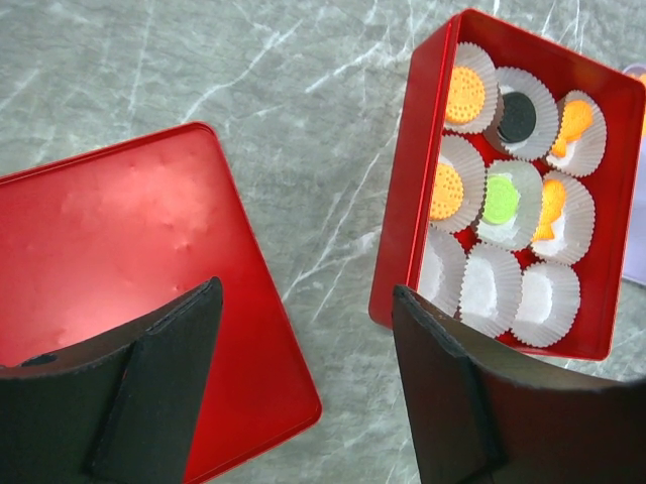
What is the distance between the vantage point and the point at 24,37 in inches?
10.16

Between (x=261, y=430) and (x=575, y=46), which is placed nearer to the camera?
(x=261, y=430)

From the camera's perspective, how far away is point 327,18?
0.320 metres

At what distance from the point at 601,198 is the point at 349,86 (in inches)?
10.00

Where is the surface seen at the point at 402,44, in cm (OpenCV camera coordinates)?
(7.0, -17.3, 34.0)

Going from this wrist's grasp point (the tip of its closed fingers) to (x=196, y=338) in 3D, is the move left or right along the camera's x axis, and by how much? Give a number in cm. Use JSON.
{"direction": "left", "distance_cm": 3.2}

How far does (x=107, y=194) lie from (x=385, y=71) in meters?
0.240

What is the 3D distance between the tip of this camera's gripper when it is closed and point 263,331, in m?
0.167

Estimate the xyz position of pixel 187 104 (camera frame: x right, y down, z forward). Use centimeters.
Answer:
(-9.9, -10.3, 28.8)

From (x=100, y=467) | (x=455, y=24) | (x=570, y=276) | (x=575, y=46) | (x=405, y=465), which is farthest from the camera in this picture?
(x=575, y=46)

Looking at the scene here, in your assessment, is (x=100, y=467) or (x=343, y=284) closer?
(x=100, y=467)

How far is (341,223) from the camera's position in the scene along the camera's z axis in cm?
32.5

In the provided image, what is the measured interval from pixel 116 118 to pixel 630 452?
31.3 cm

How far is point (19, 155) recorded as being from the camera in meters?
0.258

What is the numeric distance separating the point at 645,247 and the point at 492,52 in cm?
28.2

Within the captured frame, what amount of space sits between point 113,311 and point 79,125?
13.0 cm

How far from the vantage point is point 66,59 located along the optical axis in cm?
26.5

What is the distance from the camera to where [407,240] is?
29.2 centimetres

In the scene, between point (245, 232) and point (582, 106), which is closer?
point (245, 232)

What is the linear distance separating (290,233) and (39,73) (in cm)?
20.1

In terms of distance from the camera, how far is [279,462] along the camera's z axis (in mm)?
312

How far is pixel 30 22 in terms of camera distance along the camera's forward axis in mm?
259

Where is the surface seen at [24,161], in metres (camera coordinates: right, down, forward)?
(-0.197, -0.055, 0.259)

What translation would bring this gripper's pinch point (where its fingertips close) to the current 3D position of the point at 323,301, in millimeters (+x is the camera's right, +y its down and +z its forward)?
(8, 29, 172)

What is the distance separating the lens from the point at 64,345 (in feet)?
0.871

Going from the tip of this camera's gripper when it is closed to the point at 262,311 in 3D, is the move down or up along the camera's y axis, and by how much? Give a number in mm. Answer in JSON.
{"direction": "down", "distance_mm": 33}

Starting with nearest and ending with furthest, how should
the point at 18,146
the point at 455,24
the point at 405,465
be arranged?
the point at 18,146 → the point at 455,24 → the point at 405,465
